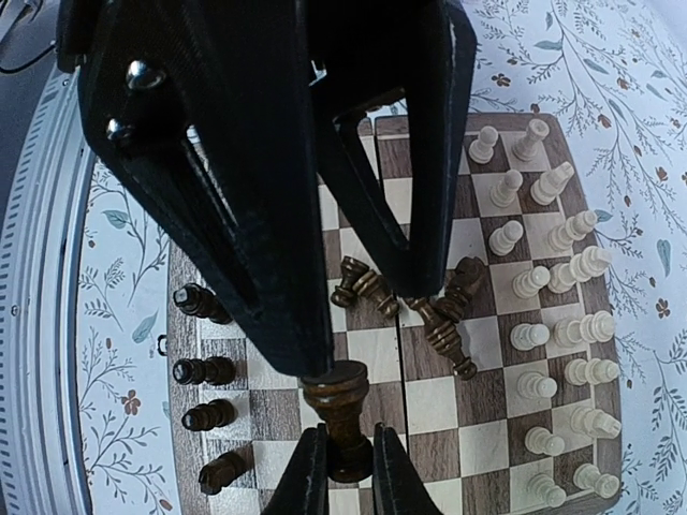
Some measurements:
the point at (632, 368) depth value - 203mm
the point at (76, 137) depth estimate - 297mm
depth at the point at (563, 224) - 198mm
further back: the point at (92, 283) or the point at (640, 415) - The point at (92, 283)
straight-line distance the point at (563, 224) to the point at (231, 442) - 239mm
